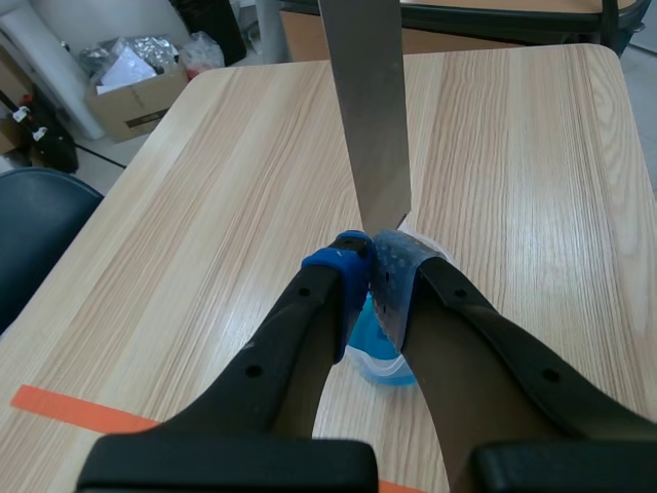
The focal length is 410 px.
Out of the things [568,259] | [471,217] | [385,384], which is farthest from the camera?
[471,217]

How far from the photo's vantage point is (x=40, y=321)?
1.370 ft

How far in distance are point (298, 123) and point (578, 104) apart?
0.326 meters

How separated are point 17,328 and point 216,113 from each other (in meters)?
0.366

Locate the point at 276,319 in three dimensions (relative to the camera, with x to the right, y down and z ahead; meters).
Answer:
(-0.011, 0.013, 0.081)

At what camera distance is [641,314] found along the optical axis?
0.967 feet

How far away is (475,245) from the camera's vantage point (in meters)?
0.360

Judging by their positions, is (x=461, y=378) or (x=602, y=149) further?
(x=602, y=149)

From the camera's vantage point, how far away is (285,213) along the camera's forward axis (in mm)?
435

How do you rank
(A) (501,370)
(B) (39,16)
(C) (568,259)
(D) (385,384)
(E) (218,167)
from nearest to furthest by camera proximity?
(A) (501,370) → (D) (385,384) → (C) (568,259) → (E) (218,167) → (B) (39,16)

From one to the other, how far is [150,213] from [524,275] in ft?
1.353

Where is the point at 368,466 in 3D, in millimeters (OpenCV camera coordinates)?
(4, 23, 44)

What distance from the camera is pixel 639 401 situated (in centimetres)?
26.3

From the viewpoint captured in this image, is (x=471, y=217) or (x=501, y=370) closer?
(x=501, y=370)

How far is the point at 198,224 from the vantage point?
0.454 meters

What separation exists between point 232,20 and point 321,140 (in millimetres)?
1952

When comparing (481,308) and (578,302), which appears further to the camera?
(578,302)

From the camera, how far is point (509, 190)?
38.7 cm

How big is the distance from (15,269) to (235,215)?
0.888ft

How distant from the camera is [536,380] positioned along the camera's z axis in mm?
64

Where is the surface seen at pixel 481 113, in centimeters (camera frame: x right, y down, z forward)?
(17.2, -16.1, 46.1)

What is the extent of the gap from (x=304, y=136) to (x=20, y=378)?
1.301 feet

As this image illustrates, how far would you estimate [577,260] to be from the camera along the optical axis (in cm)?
33.1
